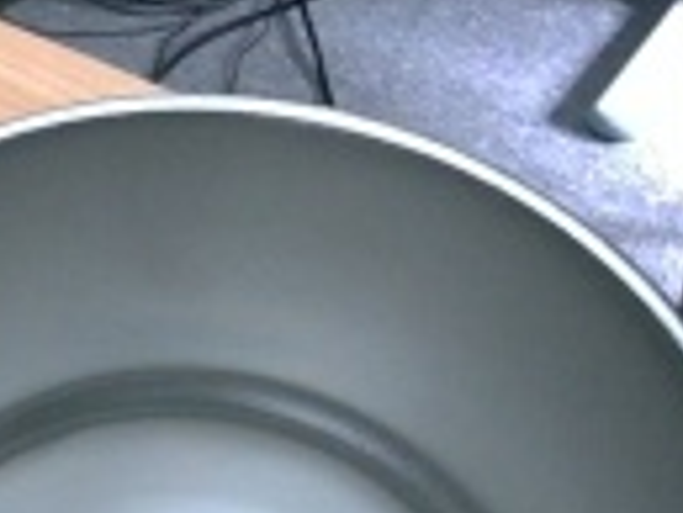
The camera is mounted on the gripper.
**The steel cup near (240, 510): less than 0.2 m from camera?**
Yes

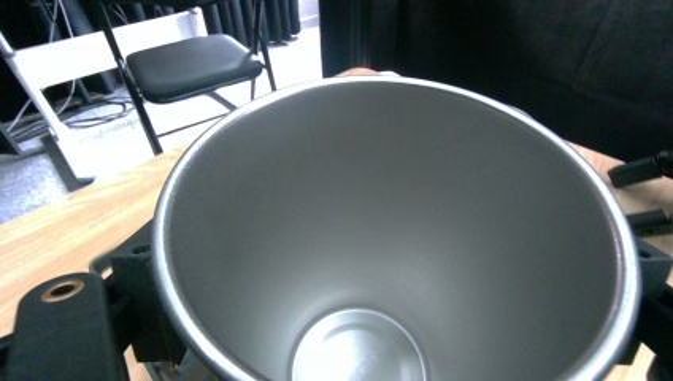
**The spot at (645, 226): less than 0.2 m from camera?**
No

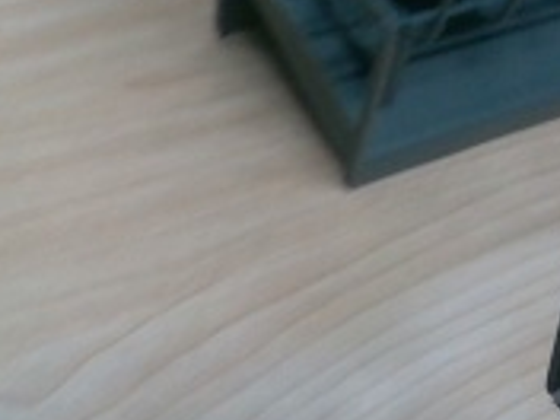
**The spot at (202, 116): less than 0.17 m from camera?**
No

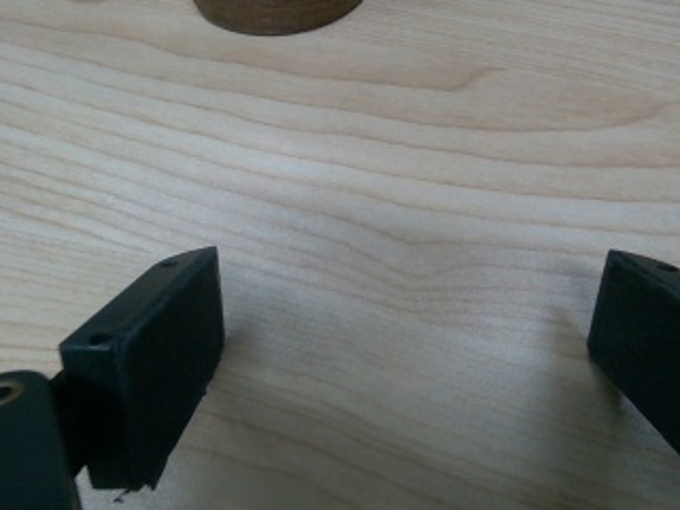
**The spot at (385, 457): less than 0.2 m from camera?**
Yes

